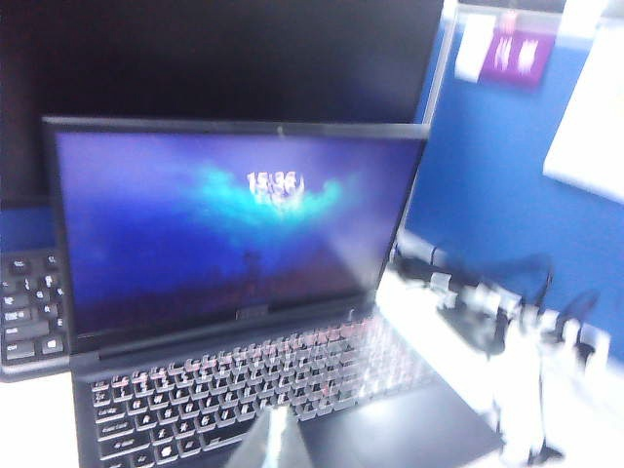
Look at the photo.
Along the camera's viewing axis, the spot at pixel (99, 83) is 427 mm out.
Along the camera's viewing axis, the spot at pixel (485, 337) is 559 mm out.
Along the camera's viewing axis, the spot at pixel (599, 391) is 581 mm out.
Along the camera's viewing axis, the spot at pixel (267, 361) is 464 mm out.
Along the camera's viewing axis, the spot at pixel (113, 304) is 409 mm out.
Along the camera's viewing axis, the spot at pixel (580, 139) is 684 mm out.
